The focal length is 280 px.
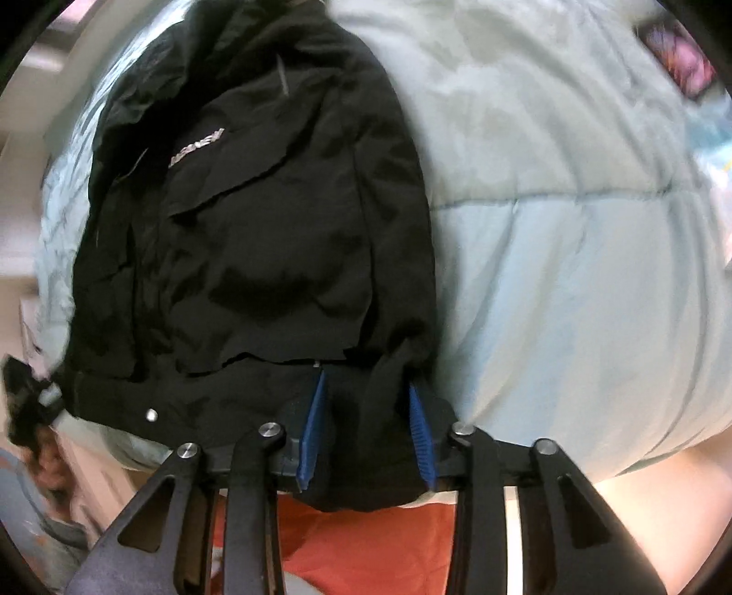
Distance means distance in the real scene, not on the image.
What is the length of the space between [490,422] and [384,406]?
0.070 meters

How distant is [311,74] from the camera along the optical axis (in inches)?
5.79

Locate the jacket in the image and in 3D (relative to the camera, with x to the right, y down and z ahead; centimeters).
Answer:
(255, 220), at (-6.5, -5.0, 15.4)

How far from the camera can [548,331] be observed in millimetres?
125

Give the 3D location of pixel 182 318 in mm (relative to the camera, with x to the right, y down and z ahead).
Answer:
(-141, 11, 183)

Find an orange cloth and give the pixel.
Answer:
[389, 541]

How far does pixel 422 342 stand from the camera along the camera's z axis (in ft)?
0.398

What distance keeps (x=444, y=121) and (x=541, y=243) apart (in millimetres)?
89

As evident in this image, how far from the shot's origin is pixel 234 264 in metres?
0.157

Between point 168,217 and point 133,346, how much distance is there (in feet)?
0.445

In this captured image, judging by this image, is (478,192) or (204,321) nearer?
(478,192)

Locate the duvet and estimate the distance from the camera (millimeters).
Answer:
[571, 229], 119 millimeters

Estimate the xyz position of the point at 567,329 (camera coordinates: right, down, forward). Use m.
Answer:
(0.108, 0.013, 0.122)

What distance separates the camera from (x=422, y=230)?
0.417ft

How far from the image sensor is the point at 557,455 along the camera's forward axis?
0.204ft

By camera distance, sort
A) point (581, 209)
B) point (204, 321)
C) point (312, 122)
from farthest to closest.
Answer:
point (204, 321)
point (312, 122)
point (581, 209)

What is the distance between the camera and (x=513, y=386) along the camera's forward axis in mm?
131

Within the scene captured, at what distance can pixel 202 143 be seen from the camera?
0.186 m

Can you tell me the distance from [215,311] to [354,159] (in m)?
0.130
